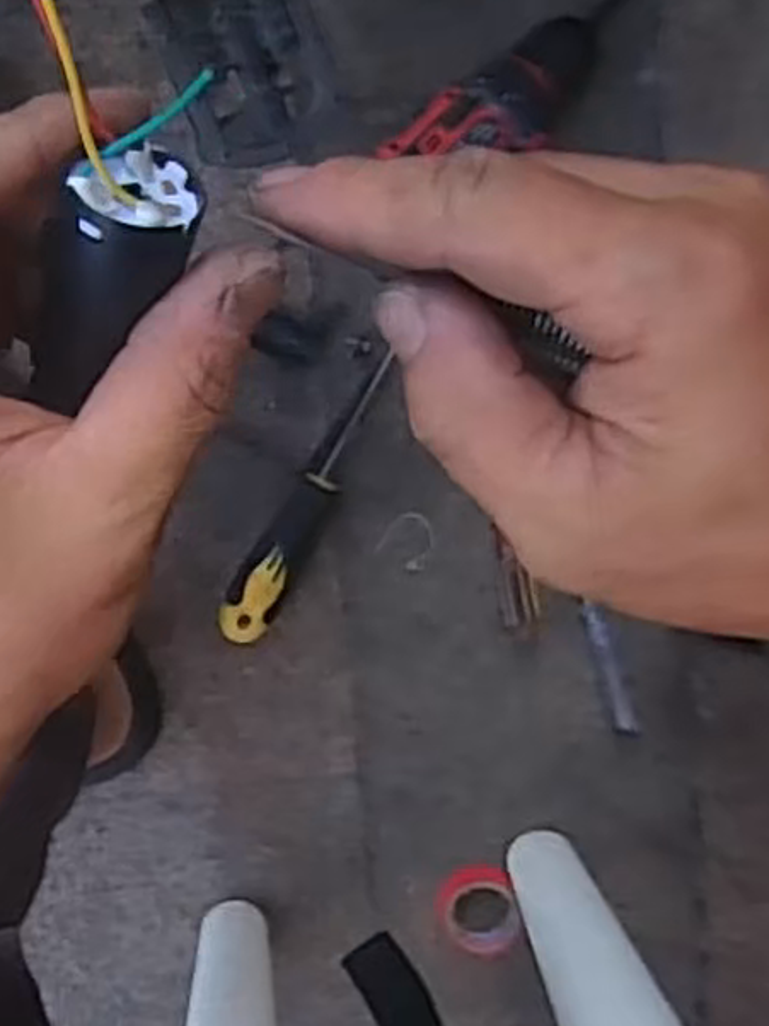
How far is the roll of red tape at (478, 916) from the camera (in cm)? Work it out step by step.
Endpoints: (478, 863), (478, 957)
True size ≈ 5.8 cm
Apparent size = 957 - 863 = 94 px
Focal length ≈ 1240 px
Depth = focal length · true size / apparent size = 1240 · 5.8 / 94 = 76.5 cm
